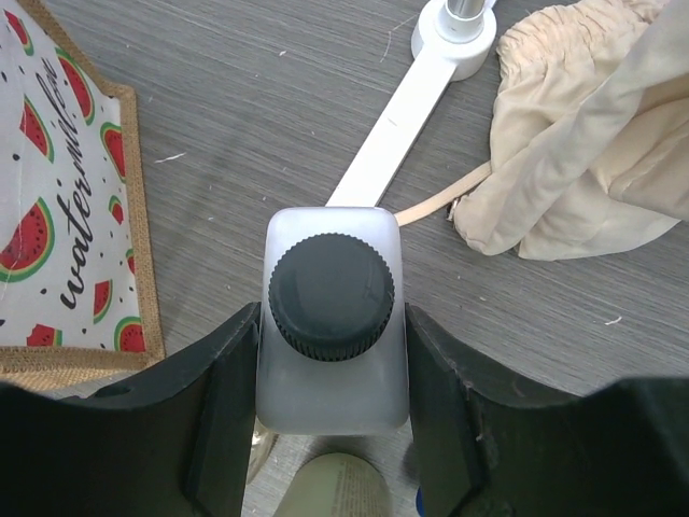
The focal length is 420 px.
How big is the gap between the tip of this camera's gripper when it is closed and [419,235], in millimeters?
170

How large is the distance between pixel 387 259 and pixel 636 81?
3.09 inches

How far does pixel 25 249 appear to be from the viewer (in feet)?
0.630

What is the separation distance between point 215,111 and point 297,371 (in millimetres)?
270

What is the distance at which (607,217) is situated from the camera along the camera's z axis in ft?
0.623

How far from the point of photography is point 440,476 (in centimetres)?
9.3

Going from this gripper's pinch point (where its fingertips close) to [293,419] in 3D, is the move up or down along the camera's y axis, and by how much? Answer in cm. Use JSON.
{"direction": "down", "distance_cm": 2.9}

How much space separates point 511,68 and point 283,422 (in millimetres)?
295

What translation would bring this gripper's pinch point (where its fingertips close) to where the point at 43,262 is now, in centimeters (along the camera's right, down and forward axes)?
(-14.2, -1.8, 5.5)

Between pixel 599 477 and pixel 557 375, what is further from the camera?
pixel 557 375

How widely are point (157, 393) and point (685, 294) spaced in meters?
0.341

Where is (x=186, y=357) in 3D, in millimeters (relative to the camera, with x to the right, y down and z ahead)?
(-35, 21, 96)

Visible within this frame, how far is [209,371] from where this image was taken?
0.089m

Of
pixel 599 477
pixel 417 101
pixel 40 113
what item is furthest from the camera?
pixel 417 101

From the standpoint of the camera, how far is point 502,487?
0.205 ft

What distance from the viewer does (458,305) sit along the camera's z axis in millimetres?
293

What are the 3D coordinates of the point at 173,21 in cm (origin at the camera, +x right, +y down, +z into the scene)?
(-13.9, -20.4, 35.2)

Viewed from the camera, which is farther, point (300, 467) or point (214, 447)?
point (300, 467)

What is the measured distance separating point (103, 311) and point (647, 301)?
1.171 ft

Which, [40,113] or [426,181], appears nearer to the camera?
[40,113]

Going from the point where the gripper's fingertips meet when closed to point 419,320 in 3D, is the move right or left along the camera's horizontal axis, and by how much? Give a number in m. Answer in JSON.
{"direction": "right", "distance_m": 0.026}

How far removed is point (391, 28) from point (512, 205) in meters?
0.225

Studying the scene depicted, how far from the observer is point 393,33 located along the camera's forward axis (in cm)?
33.7

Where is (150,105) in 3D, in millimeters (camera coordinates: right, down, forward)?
(-152, -128, 338)

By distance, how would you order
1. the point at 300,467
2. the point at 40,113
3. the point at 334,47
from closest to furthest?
the point at 40,113 → the point at 300,467 → the point at 334,47

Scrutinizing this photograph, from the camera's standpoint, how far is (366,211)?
0.468 ft

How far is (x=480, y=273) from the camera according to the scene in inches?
11.66
